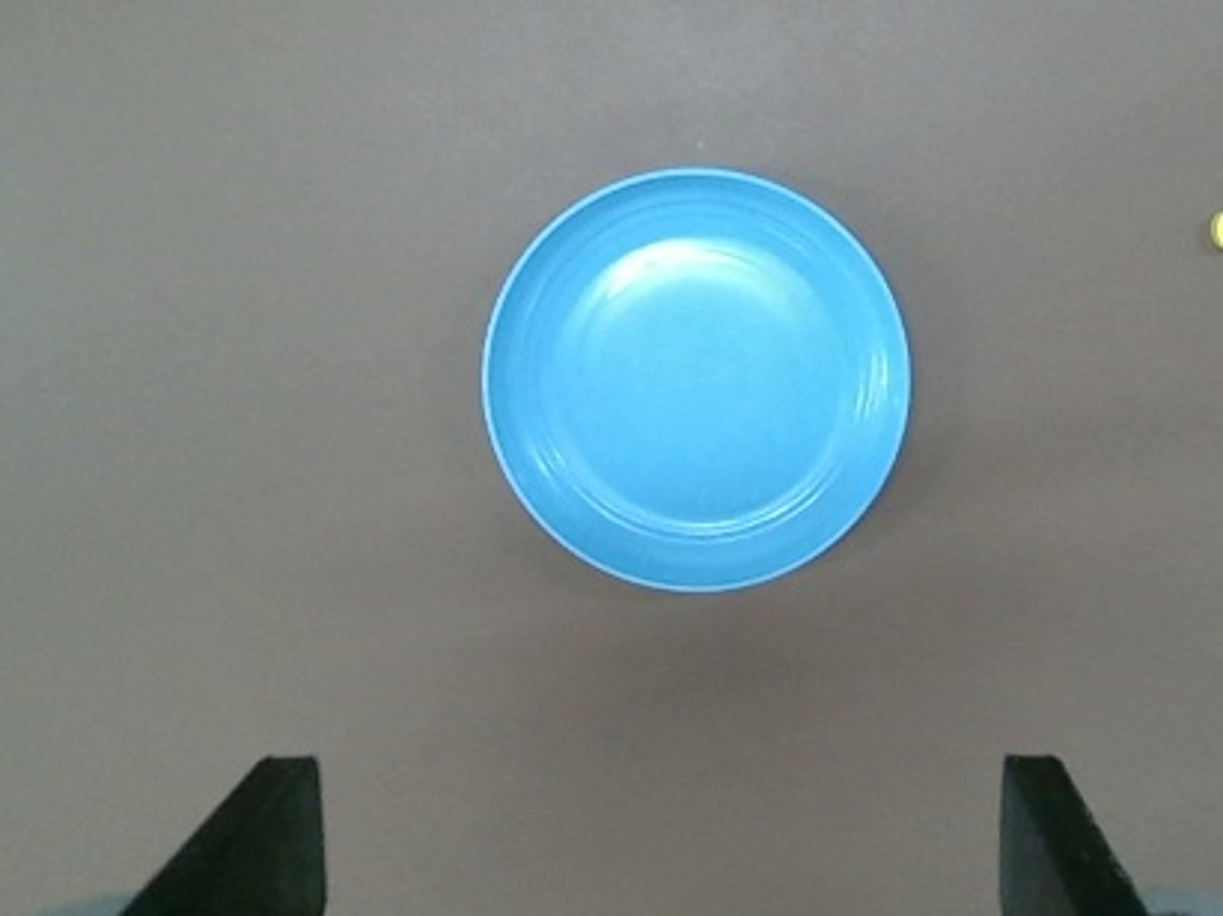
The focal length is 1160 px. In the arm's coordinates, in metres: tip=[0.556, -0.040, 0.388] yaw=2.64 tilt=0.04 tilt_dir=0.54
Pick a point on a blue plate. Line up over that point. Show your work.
Blue plate: at (700, 379)
Spot straight below the gripper: (733, 378)
Gap right in the picture ~ -0.016 m
Gap up in the picture ~ 0.000 m
Picture right, in the arm's axes = (cos(yaw), sin(yaw)) = (cos(2.64), sin(2.64)) = (-0.877, 0.481)
Picture up, in the arm's axes = (-sin(yaw), cos(yaw)) = (-0.481, -0.877)
Move = gap right * picture right + gap up * picture up = -0.016 * (-0.877, 0.481) + 0.000 * (-0.481, -0.877) = (0.014, -0.008) m
New position = tip + move = (0.556, -0.040) + (0.014, -0.008) = (0.570, -0.048) m
Length of the move = sqrt(0.014**2 + (-0.008)**2) = 0.016 m
Already lined up (within 0.02 m)? 0.016 < 0.02, so yes
